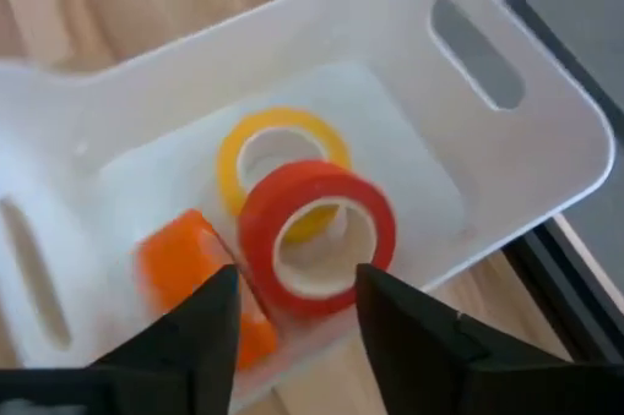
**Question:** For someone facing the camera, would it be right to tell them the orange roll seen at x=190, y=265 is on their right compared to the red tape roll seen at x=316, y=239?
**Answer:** yes

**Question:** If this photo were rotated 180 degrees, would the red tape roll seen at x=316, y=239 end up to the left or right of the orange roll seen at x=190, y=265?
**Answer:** left

